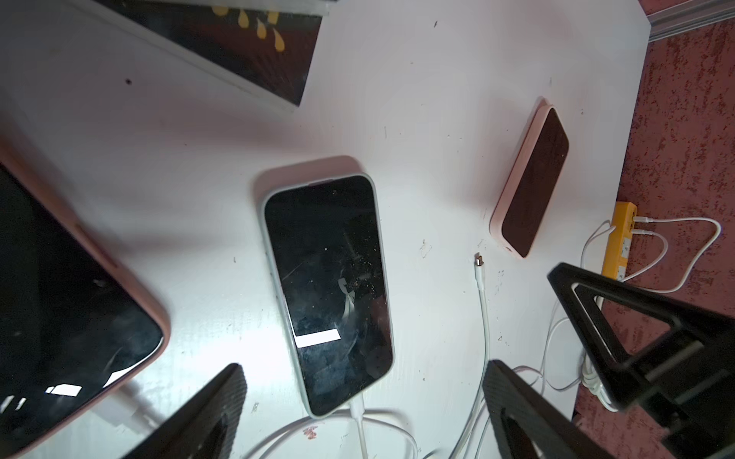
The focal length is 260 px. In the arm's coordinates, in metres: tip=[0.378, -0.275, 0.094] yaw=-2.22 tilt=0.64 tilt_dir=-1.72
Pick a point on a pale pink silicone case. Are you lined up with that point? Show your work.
Pale pink silicone case: at (75, 225)
Going straight down, the gripper lands at: (298, 299)
Error right in the picture ≈ -0.087 m
Error up in the picture ≈ 0.051 m
Picture right, in the arm's axes = (cos(yaw), sin(yaw)) = (cos(-2.22), sin(-2.22)) = (-0.605, -0.797)
Picture up, in the arm's axes = (-sin(yaw), cos(yaw)) = (0.797, -0.605)
Move = error right * picture right + error up * picture up = -0.087 * (-0.605, -0.797) + 0.051 * (0.797, -0.605) = (0.093, 0.038) m
Target = tip + move = (0.378, -0.275) + (0.093, 0.038) = (0.471, -0.237) m
Distance to move = sqrt(0.093^2 + 0.038^2) = 0.100 m
Lined up (within 0.02 m)? 0.100 >= 0.02, so no
